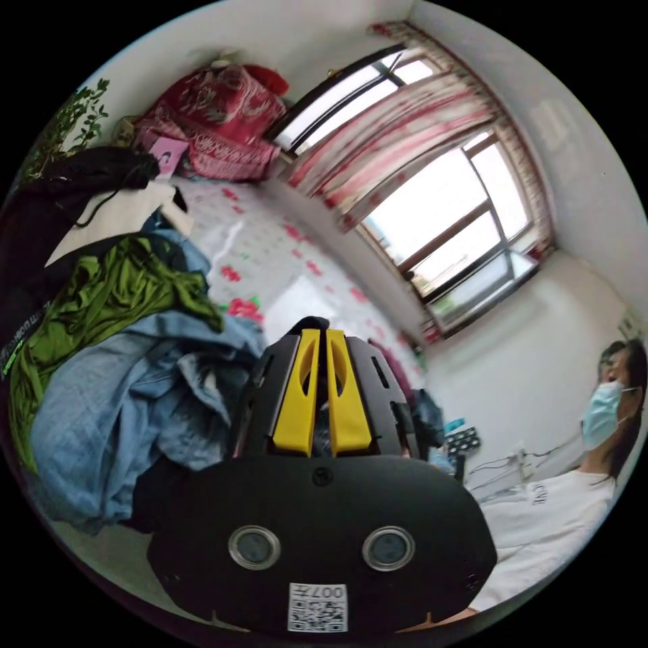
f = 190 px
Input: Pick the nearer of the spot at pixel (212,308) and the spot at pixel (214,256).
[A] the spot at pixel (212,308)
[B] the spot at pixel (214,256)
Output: [A]
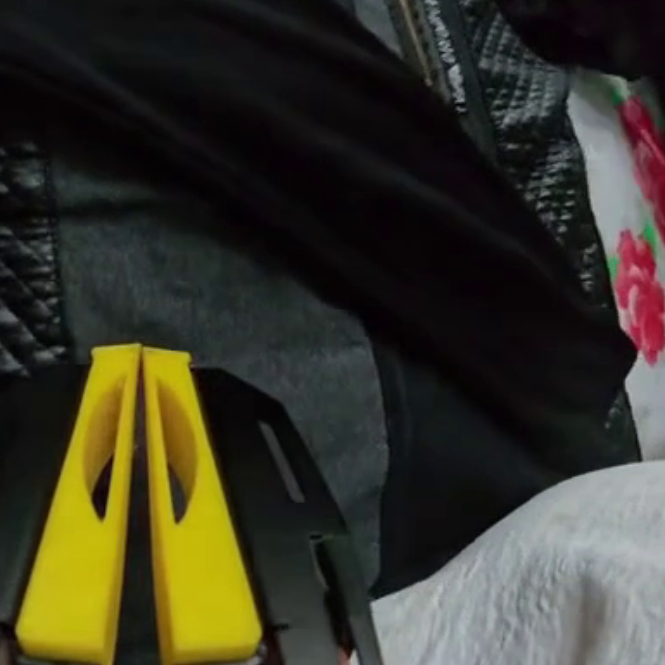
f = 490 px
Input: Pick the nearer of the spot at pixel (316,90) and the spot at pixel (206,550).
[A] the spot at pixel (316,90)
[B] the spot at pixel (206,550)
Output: [B]
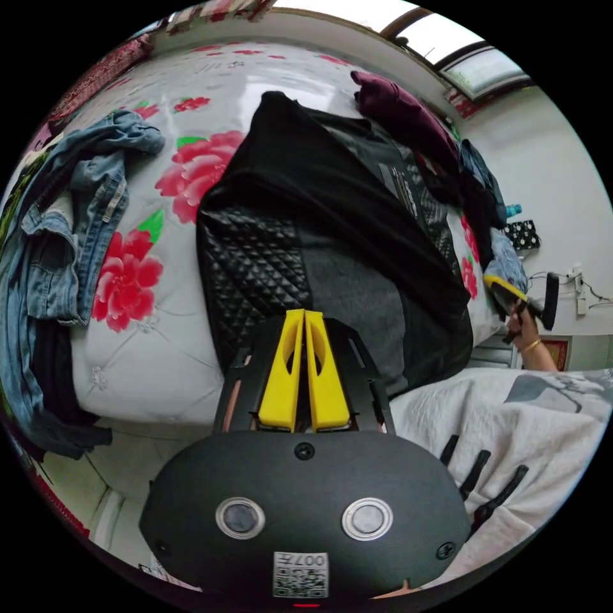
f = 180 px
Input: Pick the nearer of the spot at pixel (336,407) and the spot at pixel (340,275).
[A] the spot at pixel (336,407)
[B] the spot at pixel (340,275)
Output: [A]
